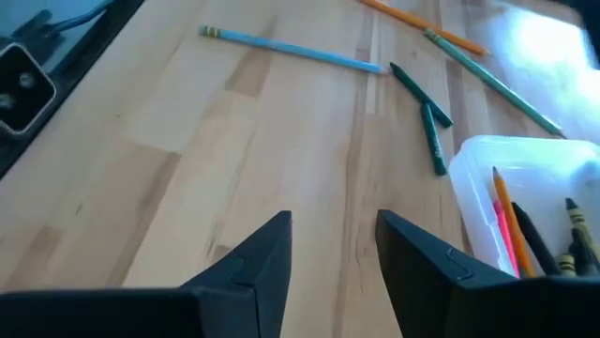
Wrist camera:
camera range gap the point at (275, 37) over the point at (524, 319) (mm):
259
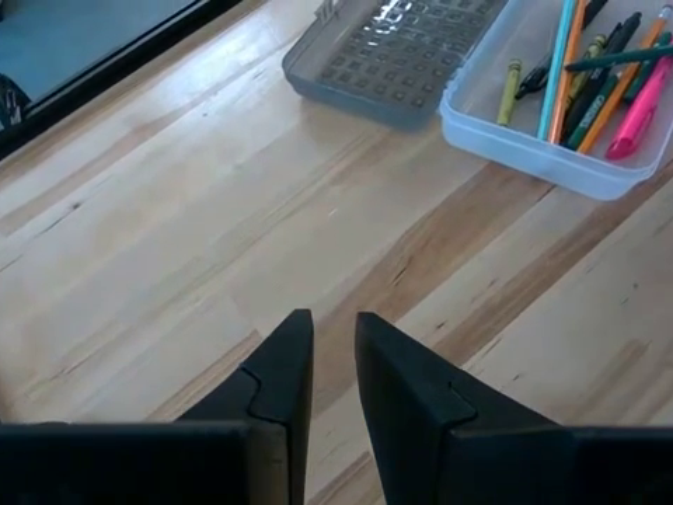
camera range gap the point at (66, 180) over the point at (561, 309) (mm):
102
